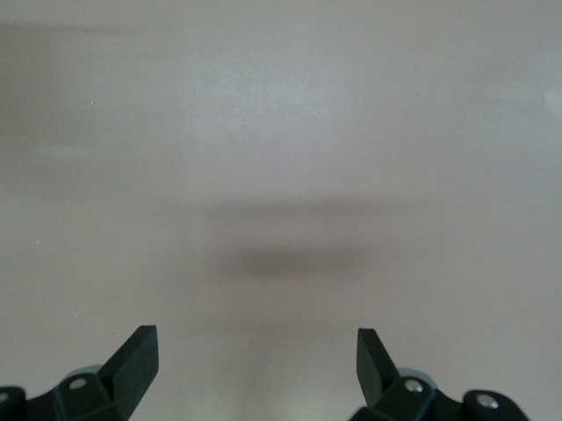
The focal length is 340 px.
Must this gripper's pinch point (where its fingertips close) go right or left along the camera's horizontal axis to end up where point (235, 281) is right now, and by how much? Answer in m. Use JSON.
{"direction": "left", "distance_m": 0.069}

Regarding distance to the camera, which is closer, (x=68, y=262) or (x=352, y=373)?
(x=68, y=262)

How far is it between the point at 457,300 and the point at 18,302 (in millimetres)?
755

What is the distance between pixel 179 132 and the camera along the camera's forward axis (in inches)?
20.76

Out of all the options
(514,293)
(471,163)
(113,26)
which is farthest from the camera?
(514,293)

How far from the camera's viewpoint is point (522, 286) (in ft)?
1.906

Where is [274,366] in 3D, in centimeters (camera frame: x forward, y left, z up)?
(60.3, 1.6, -27.5)

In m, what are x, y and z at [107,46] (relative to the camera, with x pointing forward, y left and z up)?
(0.503, 0.262, 0.247)

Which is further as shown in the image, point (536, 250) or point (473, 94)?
point (536, 250)

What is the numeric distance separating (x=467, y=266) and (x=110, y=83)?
647 millimetres

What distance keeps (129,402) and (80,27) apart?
0.561 m

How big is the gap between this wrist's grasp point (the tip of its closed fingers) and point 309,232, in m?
0.399

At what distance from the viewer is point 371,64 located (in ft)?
1.680

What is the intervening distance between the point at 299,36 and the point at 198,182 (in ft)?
0.888

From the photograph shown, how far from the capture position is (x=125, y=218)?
55.1 centimetres

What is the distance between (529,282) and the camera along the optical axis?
580 mm

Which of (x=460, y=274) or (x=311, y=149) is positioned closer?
(x=311, y=149)

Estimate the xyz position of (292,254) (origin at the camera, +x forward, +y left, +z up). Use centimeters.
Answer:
(56.5, -1.6, -7.1)

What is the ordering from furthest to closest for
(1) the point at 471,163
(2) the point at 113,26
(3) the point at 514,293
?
(3) the point at 514,293 → (1) the point at 471,163 → (2) the point at 113,26

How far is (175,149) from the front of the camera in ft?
1.744

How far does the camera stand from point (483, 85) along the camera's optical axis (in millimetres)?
519

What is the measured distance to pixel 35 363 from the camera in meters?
0.596

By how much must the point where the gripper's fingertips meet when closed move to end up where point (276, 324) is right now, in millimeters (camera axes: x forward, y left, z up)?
(424, 1, -136)

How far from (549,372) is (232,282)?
1.952ft

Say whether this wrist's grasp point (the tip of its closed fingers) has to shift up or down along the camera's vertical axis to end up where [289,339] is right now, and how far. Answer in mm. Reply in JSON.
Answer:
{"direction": "down", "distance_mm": 165}

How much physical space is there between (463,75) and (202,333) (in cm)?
59.7

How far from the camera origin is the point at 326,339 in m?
0.595
